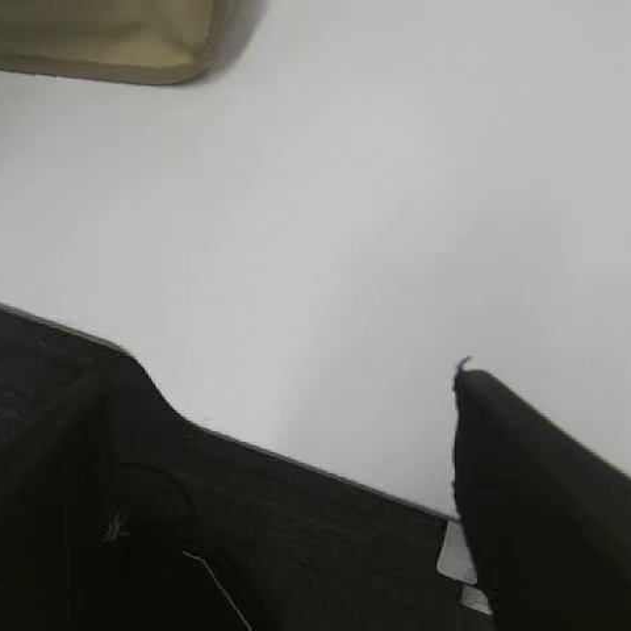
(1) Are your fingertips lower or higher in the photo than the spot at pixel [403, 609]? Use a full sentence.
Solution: The fingertips are higher in the photo.
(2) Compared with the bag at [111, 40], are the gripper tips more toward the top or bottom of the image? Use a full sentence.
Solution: The gripper tips are closer to the bottom edge than the bag at [111, 40].
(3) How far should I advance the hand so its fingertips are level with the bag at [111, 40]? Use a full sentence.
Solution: Along the gripper's pointing direction, the bag at [111, 40] lies ahead of the fingertips by 0.307 m.
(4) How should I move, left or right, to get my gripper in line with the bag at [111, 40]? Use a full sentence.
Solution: To grasp the bag at [111, 40], the jaws have to slide left.
